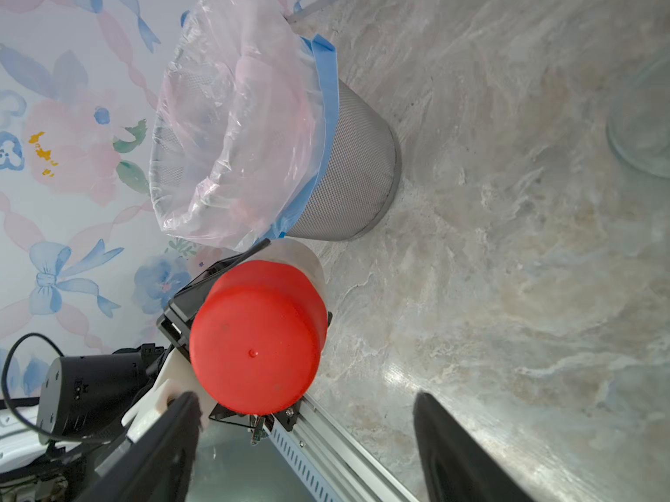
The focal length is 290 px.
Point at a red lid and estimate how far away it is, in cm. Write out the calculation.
Position in the image: (259, 325)
Opposite edges: (194, 321), (320, 353)
Size in pixels = √((320 − 194)² + (353 − 321)²) = 130 px
Physical size ≈ 5.9 cm
Depth = focal length × physical size / size in pixels = 290 × 5.9 / 130 = 13.2 cm
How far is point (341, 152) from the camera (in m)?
0.349
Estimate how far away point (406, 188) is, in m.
0.438
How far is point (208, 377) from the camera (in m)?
0.137
